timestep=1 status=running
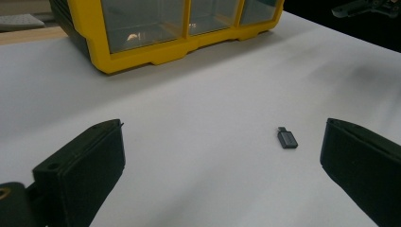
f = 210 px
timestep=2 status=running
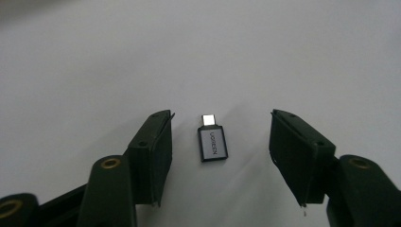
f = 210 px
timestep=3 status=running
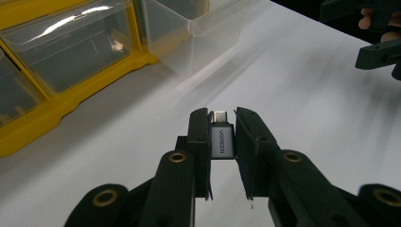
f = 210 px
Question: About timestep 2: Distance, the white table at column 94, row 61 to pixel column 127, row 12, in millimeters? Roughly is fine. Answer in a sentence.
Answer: It comes to 50 mm.

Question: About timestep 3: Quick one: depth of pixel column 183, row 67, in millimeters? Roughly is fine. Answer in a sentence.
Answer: I'd say 243 mm.

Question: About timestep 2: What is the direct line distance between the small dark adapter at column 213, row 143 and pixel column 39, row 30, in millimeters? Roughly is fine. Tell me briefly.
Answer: Best guess: 139 mm.

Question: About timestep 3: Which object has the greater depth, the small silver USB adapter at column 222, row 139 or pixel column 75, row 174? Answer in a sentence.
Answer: My answer is pixel column 75, row 174.

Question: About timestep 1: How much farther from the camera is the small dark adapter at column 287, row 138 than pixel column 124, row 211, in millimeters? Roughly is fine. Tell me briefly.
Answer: Around 67 mm, I think.

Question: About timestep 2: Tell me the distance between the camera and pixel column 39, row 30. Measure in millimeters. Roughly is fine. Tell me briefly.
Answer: Estimated at 138 mm.

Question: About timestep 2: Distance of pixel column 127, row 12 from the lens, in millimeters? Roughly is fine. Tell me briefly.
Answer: Close to 155 mm.

